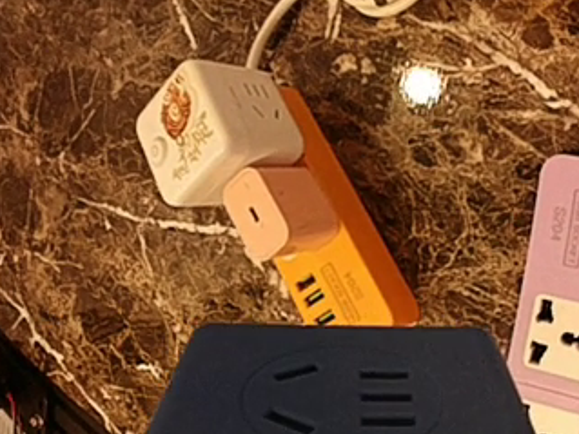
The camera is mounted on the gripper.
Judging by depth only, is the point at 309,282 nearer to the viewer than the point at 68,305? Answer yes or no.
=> Yes
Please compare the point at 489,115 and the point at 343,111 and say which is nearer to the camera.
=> The point at 489,115
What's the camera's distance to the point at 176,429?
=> ~0.085 metres
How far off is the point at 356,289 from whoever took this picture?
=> ~0.309 metres
